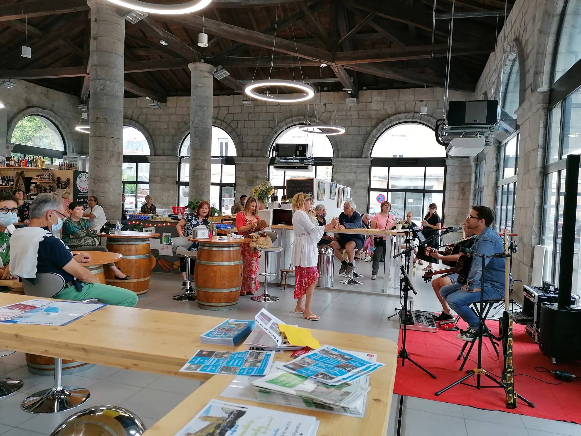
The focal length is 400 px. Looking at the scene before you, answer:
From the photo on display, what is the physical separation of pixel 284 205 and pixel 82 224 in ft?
11.2

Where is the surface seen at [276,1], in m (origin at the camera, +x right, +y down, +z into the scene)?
(-0.31, -4.97, 9.22)

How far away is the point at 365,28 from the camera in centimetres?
1194

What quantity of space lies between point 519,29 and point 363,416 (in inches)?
321

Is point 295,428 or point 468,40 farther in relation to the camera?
point 468,40

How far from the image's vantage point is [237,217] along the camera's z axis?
19.9ft

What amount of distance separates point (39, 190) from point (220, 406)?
34.4 ft

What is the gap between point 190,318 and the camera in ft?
6.89

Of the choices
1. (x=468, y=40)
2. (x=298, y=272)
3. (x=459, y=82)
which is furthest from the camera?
(x=459, y=82)

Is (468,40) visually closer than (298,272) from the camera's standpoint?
No

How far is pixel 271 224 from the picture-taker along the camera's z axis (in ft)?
23.6

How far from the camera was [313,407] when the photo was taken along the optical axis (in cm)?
119

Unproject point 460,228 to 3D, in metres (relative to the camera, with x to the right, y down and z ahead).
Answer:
(1.50, 0.09, 3.56)

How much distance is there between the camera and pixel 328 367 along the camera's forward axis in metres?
1.39

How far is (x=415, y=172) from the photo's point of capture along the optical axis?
47.4 ft

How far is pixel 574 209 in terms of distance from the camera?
11.0ft

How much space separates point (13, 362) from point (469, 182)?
1329 cm

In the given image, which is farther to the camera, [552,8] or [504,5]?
[504,5]

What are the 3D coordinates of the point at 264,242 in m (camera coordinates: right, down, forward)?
(-0.37, 0.35, 5.81)

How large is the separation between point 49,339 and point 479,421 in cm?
265

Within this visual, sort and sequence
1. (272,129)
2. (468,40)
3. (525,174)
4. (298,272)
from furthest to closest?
(272,129)
(468,40)
(525,174)
(298,272)

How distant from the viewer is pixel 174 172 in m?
16.6

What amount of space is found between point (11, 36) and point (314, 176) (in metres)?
11.2
